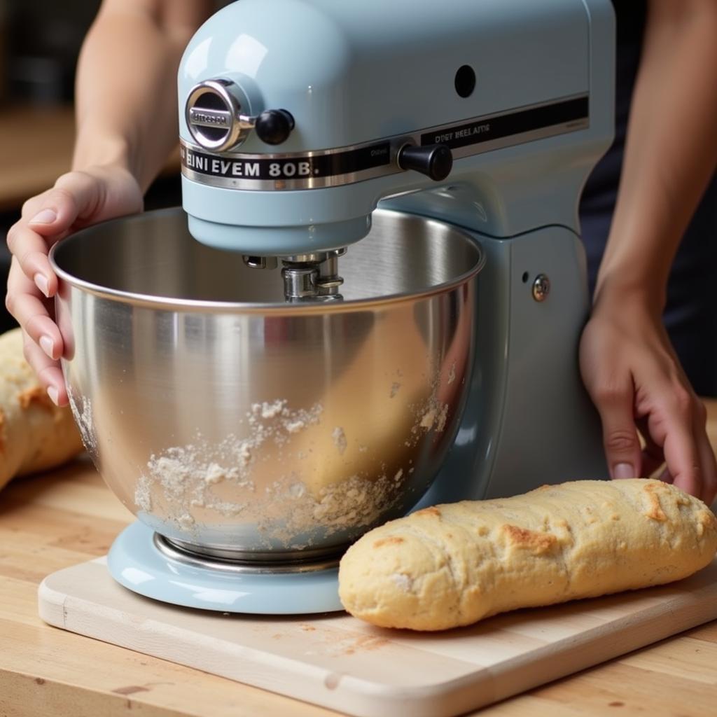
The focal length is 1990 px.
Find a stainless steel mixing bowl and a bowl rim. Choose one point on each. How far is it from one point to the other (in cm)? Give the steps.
Stainless steel mixing bowl: at (266, 381), depth ≈ 101.4 cm
Bowl rim: at (260, 307), depth ≈ 99.2 cm
Difference across the image ≈ 3.7 cm
Depth difference = 101.4 − 99.2 = 2.2 cm
Distance = √(difference across the image² + depth difference²) = √(3.7² + 2.2²) = 4.3 cm
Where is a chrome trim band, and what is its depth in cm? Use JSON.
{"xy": [381, 151], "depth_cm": 105.2}
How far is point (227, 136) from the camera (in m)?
1.014
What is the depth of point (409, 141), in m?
1.063
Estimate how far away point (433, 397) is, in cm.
107.2
